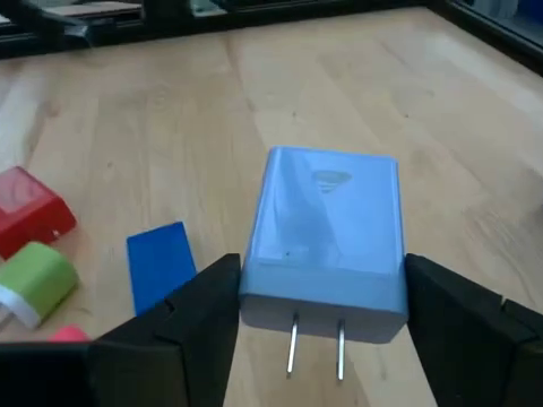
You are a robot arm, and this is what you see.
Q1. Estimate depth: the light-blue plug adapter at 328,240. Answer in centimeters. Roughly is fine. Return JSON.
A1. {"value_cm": 10}

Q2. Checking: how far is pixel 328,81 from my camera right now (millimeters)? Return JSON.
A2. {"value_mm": 373}

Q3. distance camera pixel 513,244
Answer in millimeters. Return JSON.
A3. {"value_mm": 220}

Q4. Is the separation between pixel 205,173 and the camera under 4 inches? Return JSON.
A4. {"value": false}

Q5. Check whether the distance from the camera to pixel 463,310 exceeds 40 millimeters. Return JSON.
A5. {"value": true}

